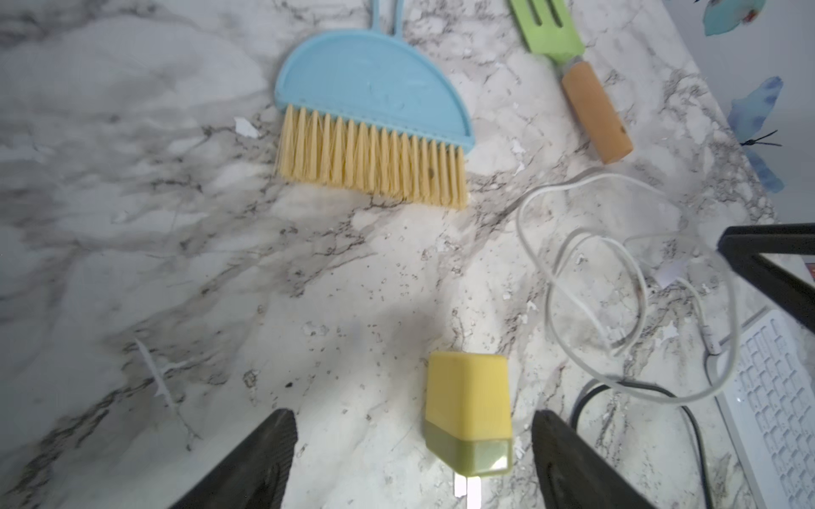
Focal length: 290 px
**Question:** lateral delta fingertips to the white keyboard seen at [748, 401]
**Answer:** Right: 297 mm

**Question:** How far ahead, along the approach direction, is the white keyboard from the gripper fingers?
**Answer:** About 108 mm

